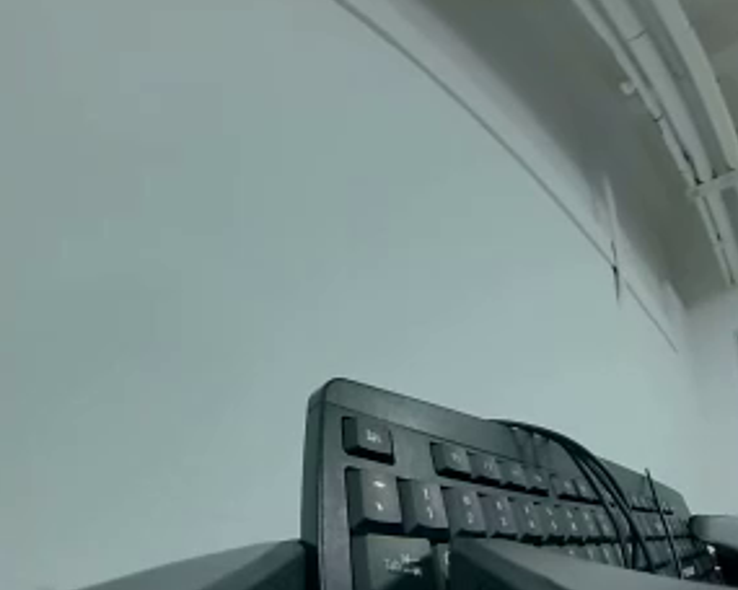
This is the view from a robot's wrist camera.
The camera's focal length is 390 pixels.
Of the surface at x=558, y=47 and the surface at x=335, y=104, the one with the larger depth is the surface at x=558, y=47.
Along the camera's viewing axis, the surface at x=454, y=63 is 105.3 cm out.
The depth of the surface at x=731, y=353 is 185.1 cm.
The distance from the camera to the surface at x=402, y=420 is 12.5 cm.
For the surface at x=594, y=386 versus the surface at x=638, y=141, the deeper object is the surface at x=638, y=141.
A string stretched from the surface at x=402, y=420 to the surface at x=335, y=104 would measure 66.9 cm.
